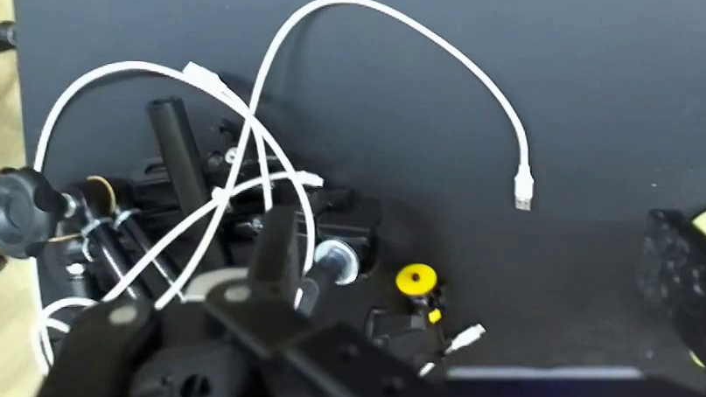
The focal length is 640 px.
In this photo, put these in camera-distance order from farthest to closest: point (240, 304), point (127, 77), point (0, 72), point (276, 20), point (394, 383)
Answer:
point (0, 72), point (127, 77), point (276, 20), point (240, 304), point (394, 383)

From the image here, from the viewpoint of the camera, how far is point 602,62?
1.597 ft

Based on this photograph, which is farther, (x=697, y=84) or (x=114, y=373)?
(x=697, y=84)

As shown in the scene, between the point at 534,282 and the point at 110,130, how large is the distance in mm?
415

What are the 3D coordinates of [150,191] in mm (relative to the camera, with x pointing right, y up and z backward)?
(-186, 6, -588)

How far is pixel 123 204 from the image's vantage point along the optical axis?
22.73 inches

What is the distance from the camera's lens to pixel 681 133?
494 millimetres

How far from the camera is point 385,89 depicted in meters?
0.533

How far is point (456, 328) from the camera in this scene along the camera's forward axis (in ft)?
1.982

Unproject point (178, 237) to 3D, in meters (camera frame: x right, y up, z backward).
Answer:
(-0.151, -0.033, -0.558)

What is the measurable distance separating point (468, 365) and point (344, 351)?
0.551m

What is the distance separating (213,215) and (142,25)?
0.602 feet

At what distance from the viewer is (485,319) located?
59.4cm

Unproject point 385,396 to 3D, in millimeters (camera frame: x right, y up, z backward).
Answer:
(4, -26, -85)

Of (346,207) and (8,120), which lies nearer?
(346,207)

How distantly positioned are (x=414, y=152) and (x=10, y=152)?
1437 millimetres

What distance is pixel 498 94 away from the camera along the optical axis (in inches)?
20.07

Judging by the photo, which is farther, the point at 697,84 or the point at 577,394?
the point at 697,84

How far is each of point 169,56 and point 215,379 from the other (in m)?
0.498

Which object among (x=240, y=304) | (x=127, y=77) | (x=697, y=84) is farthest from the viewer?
(x=127, y=77)

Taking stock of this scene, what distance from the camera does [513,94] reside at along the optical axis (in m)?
0.511

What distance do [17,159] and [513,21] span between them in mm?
1518

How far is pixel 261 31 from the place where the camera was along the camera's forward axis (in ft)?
1.766
